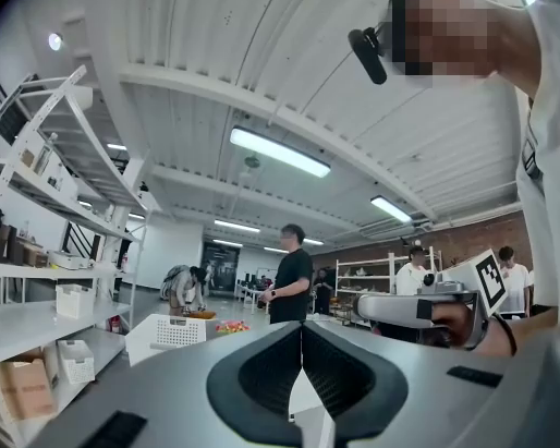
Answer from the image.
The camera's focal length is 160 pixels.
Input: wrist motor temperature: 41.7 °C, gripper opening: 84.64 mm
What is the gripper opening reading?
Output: The gripper opening reads 84.64 mm.
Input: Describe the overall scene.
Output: This is a wide-angle view of a bright indoor workspace with a white beamed ceiling and long strip lights. Several people are standing or working around the room, including a man in a black T-shirt near the middle. White shelving with boxes and bins stands on the left, and the dark jaws of a gripper are in the foreground.
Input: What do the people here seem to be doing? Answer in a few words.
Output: Recording handling tasks with hand-held grippers
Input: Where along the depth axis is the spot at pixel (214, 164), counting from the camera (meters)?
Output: 2.82 m
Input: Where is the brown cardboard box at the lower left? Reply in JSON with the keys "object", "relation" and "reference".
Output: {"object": "brown cardboard box", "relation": "on", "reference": "white shelf"}
